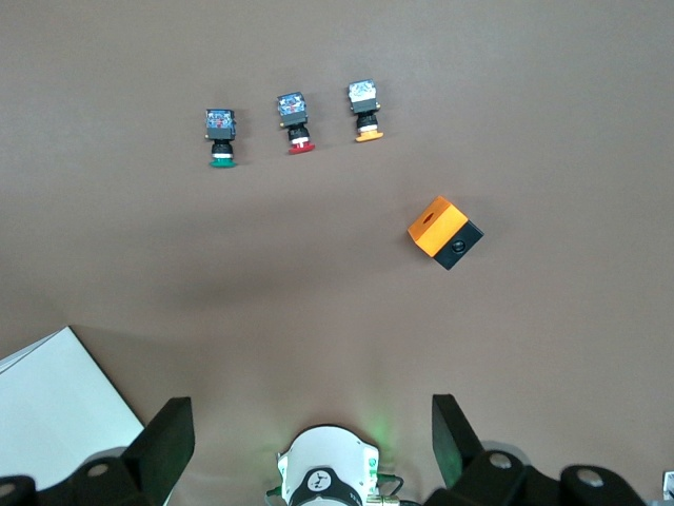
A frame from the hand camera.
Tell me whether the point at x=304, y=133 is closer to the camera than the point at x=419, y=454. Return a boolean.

true

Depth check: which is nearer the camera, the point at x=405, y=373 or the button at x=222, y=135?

the button at x=222, y=135

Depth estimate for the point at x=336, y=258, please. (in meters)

approximately 0.644 m

